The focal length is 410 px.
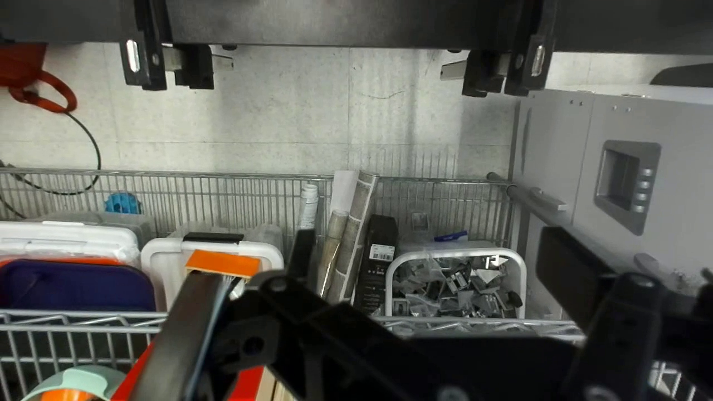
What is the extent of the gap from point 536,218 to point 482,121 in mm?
303

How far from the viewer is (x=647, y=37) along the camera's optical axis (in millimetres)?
291

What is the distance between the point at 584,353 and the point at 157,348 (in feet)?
0.29

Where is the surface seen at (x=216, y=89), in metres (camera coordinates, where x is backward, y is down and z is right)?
(-1.026, -0.279, -0.348)

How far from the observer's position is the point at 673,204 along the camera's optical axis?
1.711ft

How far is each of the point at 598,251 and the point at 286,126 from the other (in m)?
0.75

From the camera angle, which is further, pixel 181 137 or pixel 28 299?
pixel 181 137

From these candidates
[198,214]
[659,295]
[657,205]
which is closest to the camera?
[659,295]

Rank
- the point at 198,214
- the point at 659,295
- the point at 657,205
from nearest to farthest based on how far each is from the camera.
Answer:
1. the point at 659,295
2. the point at 657,205
3. the point at 198,214

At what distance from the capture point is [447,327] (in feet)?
1.41

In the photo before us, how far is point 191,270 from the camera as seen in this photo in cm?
78.7

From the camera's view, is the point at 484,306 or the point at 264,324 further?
the point at 484,306

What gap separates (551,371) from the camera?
8.5 cm

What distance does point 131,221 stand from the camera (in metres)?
0.96

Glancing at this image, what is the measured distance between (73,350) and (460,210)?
2.723 feet

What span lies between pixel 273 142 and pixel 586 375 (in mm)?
1044

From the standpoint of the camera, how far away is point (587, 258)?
0.430ft

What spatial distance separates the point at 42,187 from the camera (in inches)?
42.34

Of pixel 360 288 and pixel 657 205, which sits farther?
pixel 360 288

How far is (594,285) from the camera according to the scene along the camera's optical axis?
126 millimetres

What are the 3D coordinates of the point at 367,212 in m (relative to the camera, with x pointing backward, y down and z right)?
(-0.938, 0.028, 0.027)

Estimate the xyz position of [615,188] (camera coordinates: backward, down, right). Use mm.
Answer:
(-641, -18, 407)

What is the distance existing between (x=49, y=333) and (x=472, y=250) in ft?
2.42
